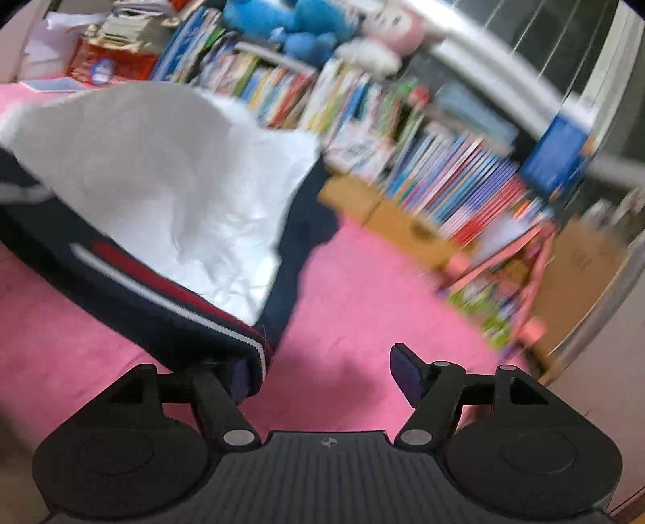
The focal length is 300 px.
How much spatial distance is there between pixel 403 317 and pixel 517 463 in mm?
320

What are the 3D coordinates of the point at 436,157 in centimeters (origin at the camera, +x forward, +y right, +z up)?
(55.0, 21.6, 24.6)

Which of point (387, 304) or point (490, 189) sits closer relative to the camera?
point (387, 304)

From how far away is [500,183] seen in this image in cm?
56.2

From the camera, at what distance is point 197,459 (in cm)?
4.8

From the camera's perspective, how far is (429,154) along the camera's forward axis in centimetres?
54.9

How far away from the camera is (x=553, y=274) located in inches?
18.56

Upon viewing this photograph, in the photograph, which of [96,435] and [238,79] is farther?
[238,79]

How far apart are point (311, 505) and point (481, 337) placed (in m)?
0.483

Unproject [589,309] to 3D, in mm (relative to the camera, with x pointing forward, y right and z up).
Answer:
(386, 458, -53)

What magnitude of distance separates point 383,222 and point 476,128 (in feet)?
1.034

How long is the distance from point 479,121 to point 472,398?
680mm

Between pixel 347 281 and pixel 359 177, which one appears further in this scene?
pixel 359 177

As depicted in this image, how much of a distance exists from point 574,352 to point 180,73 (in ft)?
3.171

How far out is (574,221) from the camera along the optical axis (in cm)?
48.6

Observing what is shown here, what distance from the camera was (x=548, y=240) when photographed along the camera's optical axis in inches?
14.91

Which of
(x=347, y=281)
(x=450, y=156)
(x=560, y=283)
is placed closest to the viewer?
(x=347, y=281)

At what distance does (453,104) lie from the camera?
0.549m

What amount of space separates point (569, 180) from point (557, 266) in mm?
207

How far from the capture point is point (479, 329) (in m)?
0.455

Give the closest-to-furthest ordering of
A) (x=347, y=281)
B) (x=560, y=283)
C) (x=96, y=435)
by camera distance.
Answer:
(x=96, y=435), (x=347, y=281), (x=560, y=283)

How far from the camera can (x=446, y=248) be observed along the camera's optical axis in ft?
1.939

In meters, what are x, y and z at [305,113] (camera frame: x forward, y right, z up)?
(0.586, -0.052, 0.361)
